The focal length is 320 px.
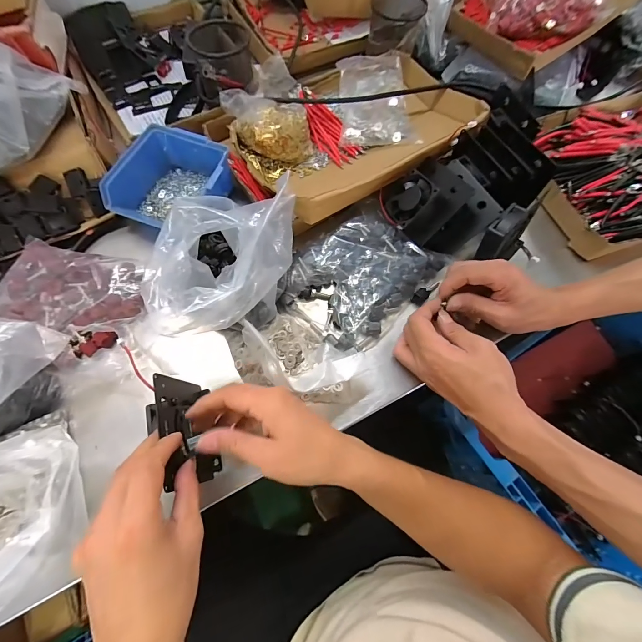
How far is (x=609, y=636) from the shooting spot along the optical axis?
0.23 metres

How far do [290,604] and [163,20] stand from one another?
105.1 cm

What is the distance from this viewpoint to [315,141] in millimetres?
485

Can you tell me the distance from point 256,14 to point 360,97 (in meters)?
0.31

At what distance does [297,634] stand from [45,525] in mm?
342

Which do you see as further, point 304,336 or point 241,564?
point 241,564

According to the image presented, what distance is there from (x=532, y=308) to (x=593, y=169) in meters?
0.28

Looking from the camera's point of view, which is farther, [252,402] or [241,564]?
[241,564]

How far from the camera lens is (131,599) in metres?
0.20

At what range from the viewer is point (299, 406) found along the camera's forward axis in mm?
280

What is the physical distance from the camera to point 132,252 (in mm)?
434

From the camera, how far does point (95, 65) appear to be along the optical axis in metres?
0.53

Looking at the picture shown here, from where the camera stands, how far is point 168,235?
0.34 meters

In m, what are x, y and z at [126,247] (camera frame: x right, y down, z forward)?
(-0.265, -0.101, 0.436)

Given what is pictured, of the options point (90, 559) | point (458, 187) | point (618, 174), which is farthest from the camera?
point (618, 174)

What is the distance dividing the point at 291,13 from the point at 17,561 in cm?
84.7

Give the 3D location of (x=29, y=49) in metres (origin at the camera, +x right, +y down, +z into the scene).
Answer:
(-0.393, -0.367, 0.423)

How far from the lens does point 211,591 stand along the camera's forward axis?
1.718 ft

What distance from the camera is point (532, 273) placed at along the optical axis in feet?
1.48

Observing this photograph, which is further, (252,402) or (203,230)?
(203,230)

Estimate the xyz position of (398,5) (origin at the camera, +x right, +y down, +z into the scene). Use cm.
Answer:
(13.0, -52.9, 52.8)

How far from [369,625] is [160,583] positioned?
0.27 metres

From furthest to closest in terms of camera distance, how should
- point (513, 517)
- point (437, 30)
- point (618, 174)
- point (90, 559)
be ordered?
point (437, 30) → point (618, 174) → point (513, 517) → point (90, 559)
